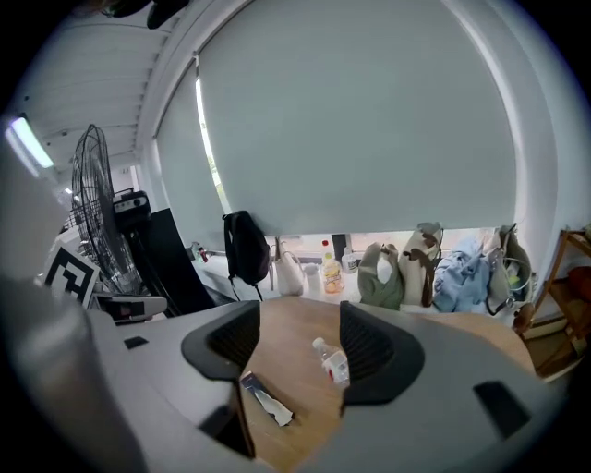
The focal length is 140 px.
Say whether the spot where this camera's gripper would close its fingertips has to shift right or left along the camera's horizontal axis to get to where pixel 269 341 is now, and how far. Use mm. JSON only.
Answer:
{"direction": "left", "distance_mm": 92}

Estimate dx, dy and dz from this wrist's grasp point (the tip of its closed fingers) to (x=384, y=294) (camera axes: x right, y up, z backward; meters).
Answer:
(0.295, -0.141, -0.304)

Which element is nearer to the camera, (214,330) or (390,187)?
(214,330)

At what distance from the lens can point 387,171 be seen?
455 mm

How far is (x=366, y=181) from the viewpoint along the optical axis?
0.511m

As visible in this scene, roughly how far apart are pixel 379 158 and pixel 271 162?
1.699 feet

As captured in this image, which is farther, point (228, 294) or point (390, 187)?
point (228, 294)

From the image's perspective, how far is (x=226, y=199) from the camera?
986 mm

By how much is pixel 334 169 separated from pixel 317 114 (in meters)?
0.258

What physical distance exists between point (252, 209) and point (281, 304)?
0.623 m

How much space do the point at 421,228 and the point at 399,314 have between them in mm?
547

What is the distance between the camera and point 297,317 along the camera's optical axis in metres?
0.465

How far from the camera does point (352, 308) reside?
0.079m

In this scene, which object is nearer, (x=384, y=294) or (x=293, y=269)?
(x=384, y=294)

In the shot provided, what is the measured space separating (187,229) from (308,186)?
1727 mm

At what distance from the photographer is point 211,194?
1020mm

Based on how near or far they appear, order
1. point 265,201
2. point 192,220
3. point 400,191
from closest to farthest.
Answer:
point 400,191 < point 265,201 < point 192,220

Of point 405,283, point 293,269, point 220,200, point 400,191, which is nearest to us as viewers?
point 405,283

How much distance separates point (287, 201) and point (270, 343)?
0.641 m

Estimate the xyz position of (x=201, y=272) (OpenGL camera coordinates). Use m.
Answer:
(-1.097, -0.392, -1.353)

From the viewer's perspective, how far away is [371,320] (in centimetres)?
6.2

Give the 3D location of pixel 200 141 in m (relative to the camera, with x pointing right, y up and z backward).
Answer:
(-0.797, 0.771, -0.856)

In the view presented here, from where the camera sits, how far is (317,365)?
289 mm

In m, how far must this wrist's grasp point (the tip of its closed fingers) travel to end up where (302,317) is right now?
0.426

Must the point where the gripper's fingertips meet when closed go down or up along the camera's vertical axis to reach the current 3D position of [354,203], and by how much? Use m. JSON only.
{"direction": "up", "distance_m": 0.198}

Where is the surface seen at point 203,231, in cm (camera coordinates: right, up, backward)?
(-102.8, 6.2, -132.1)

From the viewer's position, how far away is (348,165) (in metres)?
0.518
